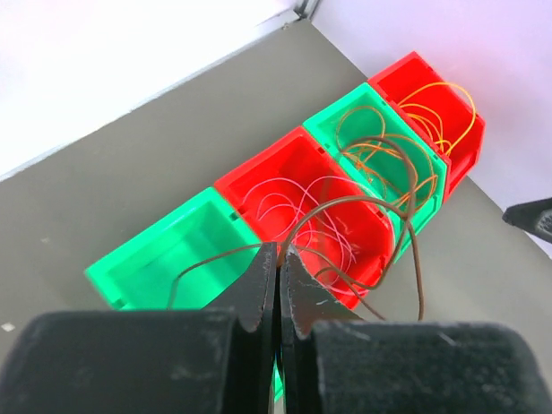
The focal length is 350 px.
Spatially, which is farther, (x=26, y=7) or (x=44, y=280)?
(x=44, y=280)

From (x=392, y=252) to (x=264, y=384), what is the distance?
338mm

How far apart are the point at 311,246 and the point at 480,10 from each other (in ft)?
1.218

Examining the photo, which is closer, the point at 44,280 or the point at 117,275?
the point at 117,275

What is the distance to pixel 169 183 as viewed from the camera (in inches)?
15.03

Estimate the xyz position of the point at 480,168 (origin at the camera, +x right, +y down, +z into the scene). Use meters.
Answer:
(0.326, -0.061, 0.552)

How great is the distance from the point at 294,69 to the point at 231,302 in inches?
19.06

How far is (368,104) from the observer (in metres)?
0.427

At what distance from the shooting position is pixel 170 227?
284 mm

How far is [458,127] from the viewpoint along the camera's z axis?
1.620ft

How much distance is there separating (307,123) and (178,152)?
150mm

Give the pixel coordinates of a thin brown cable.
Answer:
(339,201)

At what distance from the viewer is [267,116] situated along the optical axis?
1.508 feet

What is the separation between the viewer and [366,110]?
43.3 centimetres

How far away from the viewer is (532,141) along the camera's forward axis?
48.5cm

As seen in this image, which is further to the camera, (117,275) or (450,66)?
(450,66)

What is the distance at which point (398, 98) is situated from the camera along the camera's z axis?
1.617 ft

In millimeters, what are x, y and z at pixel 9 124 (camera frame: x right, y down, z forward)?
(-262, -81, 340)
